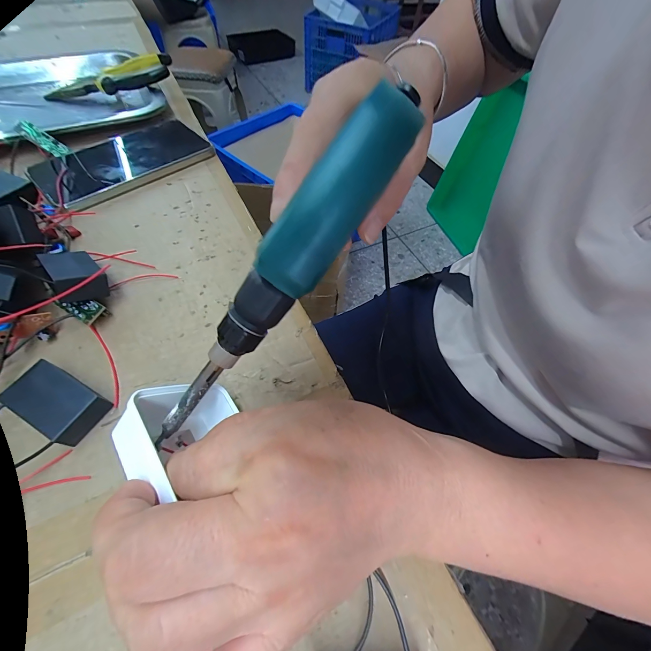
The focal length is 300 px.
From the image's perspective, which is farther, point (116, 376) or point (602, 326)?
point (116, 376)

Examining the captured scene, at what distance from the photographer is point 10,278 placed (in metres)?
0.19

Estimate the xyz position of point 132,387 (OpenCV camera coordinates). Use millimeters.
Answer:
(-123, 40, 190)

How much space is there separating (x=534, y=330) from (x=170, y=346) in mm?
260

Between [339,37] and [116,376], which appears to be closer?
[116,376]

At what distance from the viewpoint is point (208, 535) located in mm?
83

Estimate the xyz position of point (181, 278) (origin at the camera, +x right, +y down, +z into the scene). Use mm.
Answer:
(-116, -38, 239)

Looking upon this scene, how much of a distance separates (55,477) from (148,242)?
18.4 cm

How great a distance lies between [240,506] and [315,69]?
2.85 m

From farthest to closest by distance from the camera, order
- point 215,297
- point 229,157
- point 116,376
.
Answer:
point 229,157 > point 215,297 > point 116,376

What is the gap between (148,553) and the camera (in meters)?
0.08

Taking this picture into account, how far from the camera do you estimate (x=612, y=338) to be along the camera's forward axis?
16.8 centimetres

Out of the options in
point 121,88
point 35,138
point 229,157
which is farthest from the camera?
point 229,157

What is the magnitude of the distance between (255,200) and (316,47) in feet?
6.32

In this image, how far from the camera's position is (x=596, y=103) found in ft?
0.52

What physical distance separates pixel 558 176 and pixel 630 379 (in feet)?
0.41

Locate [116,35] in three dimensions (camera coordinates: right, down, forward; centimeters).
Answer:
(-38.3, -53.2, 54.7)

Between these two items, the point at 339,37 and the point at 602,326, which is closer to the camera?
the point at 602,326

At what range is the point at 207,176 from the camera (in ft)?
1.03

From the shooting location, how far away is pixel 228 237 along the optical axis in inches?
10.44

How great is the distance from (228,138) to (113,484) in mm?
1361

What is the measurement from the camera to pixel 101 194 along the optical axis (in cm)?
28.1

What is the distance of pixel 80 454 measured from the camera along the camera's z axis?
167 mm
